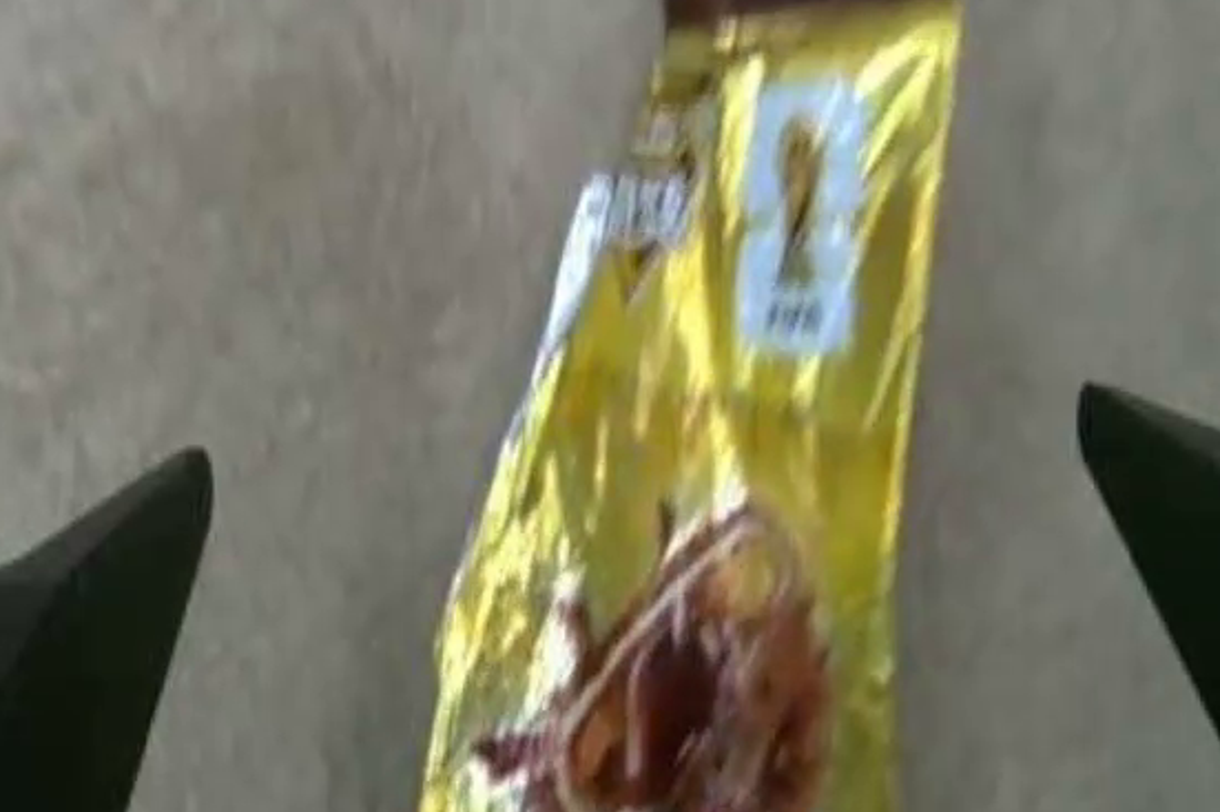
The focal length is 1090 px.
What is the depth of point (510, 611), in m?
0.154
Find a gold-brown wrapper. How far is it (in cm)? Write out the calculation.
Location: (714, 419)
Edges: (477, 525), (893, 550)
Size in the image = sqrt((893 - 477)^2 + (550 - 525)^2) = 417 px
Physical size ≈ 5.9 cm
Depth = focal length * physical size / size in the image = 1090 * 5.9 / 417 = 15.4 cm
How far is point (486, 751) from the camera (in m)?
0.150
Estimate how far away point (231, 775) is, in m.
0.160
